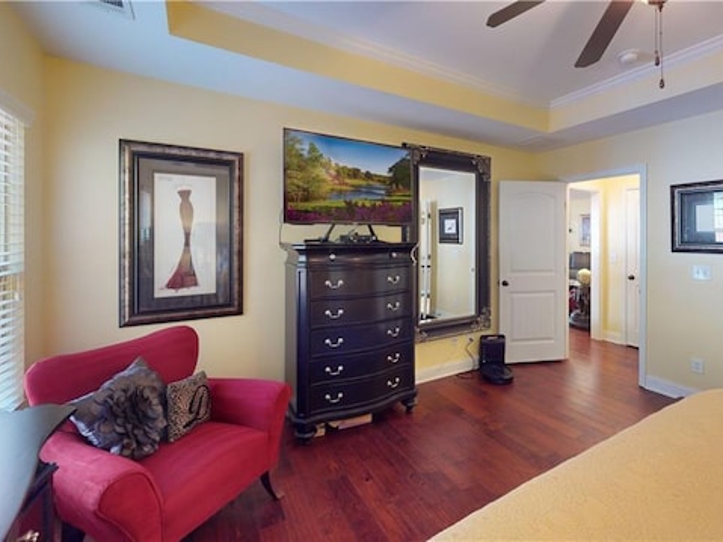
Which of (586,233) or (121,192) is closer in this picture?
(121,192)

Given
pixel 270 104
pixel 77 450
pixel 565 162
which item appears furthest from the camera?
pixel 565 162

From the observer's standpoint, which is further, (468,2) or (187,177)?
(187,177)

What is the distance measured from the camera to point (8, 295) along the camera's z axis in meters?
2.15

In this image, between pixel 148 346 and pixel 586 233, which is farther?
pixel 586 233

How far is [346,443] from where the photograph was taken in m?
2.69

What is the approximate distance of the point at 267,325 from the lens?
3.11 m

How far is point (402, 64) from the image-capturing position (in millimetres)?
2825

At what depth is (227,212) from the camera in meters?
2.93

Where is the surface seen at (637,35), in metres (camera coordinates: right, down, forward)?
(1.81, -1.54, 2.33)

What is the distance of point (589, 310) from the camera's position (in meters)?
5.73

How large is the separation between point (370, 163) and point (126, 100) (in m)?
1.63

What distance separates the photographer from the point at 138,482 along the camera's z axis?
55.7 inches

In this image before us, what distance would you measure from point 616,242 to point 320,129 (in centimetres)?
437

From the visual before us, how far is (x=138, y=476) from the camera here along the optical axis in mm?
1421

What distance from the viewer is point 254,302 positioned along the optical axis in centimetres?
307

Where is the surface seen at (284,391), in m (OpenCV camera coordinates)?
(-0.38, 0.62, 2.07)

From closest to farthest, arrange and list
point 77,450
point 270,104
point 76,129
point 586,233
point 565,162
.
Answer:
point 77,450 < point 76,129 < point 270,104 < point 565,162 < point 586,233

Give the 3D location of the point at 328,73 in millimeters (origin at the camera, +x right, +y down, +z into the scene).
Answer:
(-200, -1300, 2600)

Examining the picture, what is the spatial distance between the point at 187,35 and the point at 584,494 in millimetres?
2720

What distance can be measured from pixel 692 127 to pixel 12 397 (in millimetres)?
4992

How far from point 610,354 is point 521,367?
1398 millimetres

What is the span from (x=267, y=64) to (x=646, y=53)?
2.60m
